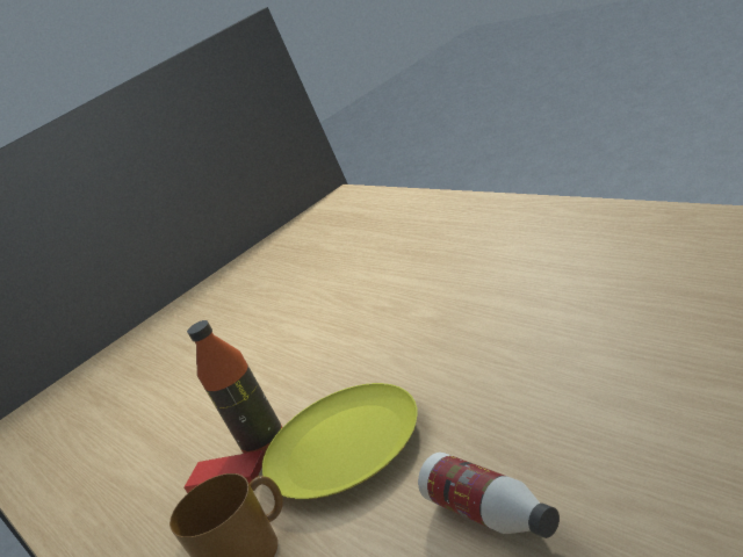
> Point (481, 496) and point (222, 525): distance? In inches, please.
11.1
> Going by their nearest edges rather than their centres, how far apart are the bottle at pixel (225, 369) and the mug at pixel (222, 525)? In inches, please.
5.3
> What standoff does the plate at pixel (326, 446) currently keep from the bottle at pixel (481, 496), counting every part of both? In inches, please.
3.3
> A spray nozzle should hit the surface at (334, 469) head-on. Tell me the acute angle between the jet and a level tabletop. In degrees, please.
90
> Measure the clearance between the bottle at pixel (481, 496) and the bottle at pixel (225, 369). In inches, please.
11.7
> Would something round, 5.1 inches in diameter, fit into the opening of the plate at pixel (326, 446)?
yes
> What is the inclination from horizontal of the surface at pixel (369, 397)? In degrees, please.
24
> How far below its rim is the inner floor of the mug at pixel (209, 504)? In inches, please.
3.3
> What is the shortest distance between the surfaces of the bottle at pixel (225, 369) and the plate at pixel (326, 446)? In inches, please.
0.2
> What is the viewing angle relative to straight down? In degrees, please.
66
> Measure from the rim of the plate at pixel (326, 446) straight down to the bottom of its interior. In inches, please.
0.6
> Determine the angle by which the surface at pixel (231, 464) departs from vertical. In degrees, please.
90
